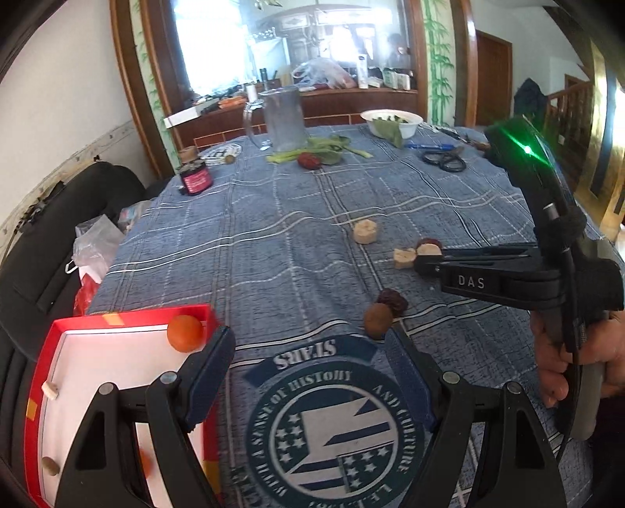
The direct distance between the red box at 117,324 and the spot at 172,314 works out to 8.2 centimetres.
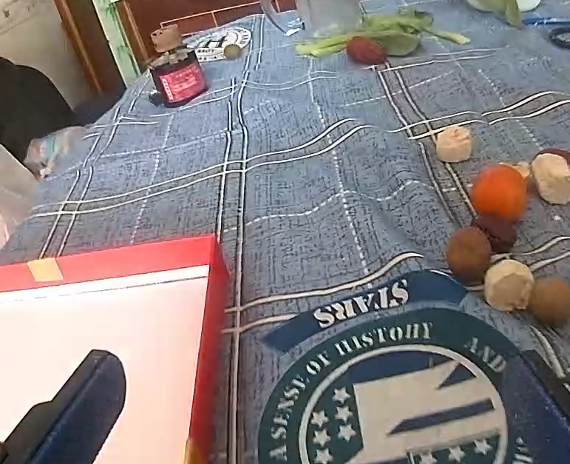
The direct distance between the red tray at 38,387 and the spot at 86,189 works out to 21.9 centimetres.
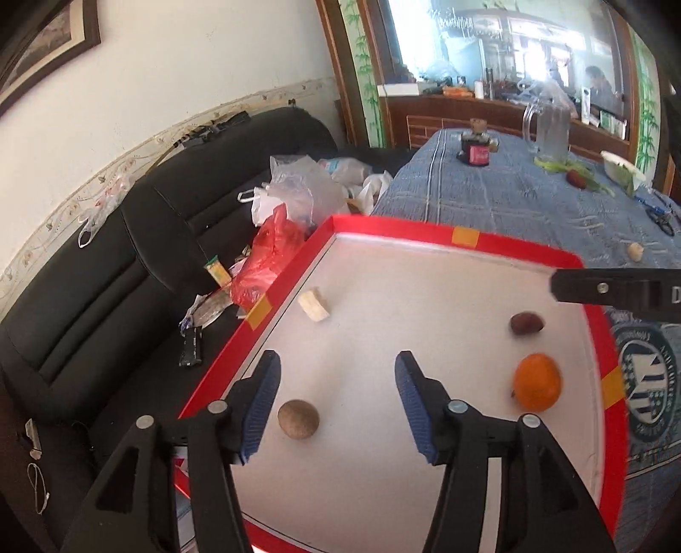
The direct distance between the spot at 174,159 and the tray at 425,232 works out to 95.5 centimetres.
